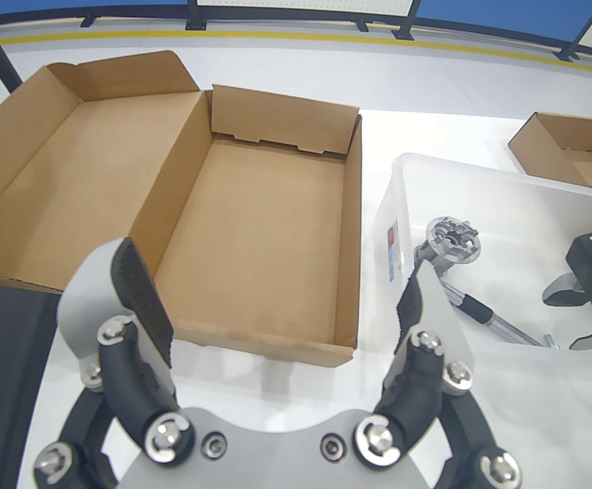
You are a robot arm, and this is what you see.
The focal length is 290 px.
| the point at (283,234) z distance from camera | 35 cm |
| the point at (60,349) ↔ the point at (162,122) distance | 28 cm |
| measured depth of the point at (431,8) | 182 cm |
| camera range to the point at (370,77) | 157 cm |
